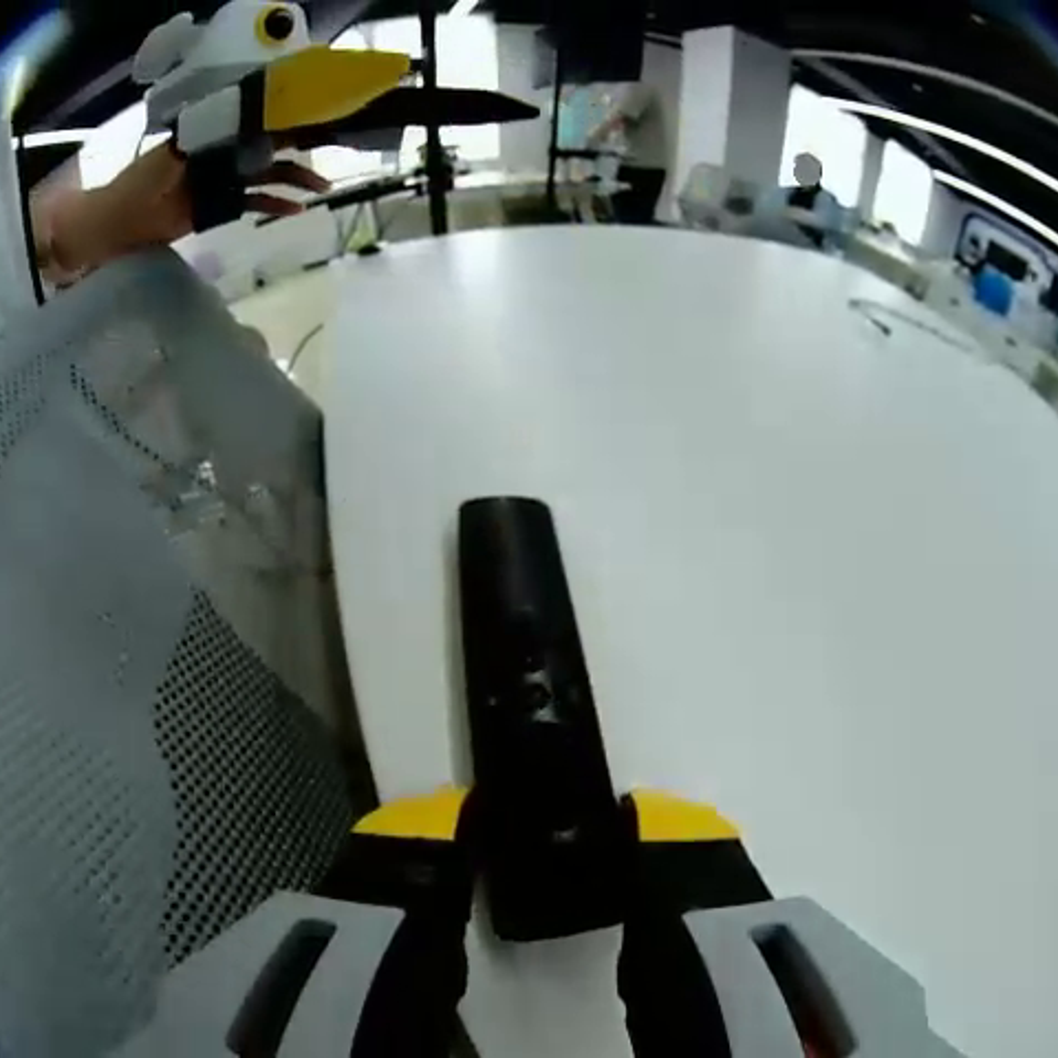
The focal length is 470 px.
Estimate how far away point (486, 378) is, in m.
0.27
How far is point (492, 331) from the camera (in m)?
0.32
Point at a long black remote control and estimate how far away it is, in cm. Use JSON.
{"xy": [547, 816], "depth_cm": 9.8}
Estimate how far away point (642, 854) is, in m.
0.08
